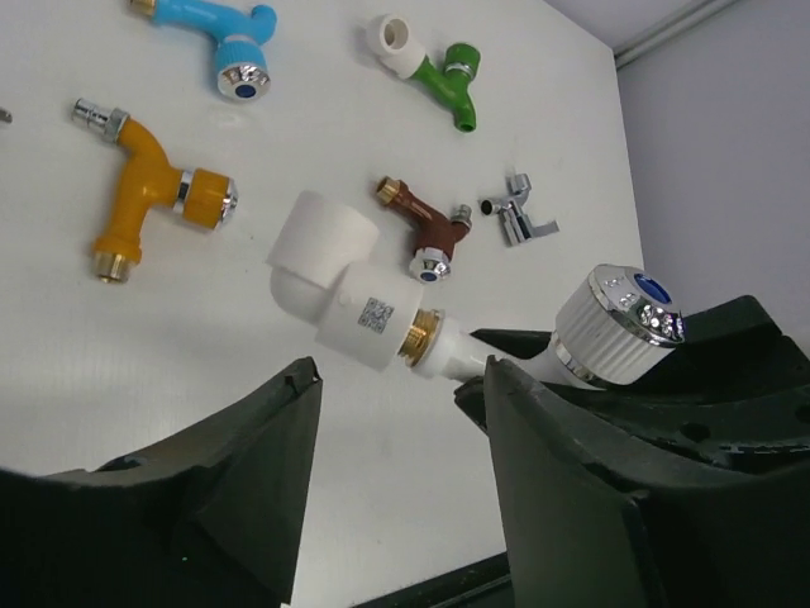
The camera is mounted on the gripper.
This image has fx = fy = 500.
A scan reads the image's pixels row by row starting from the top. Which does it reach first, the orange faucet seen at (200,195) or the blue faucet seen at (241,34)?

the blue faucet

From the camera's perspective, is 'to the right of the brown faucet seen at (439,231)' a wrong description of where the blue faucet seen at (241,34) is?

yes

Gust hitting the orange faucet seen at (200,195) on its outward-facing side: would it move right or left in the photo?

right

